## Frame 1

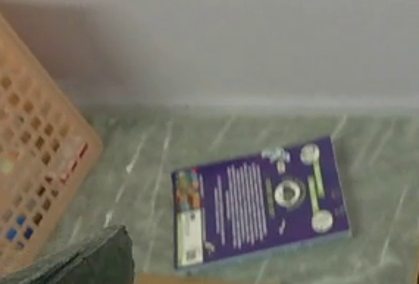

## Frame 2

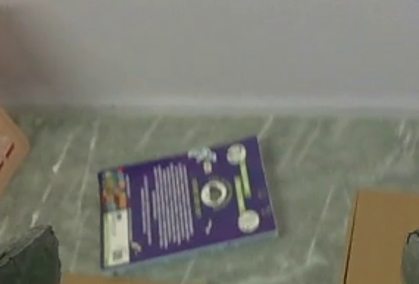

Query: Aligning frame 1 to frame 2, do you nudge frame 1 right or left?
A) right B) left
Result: B)
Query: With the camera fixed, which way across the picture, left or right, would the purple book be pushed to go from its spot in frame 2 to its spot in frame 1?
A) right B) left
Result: A)
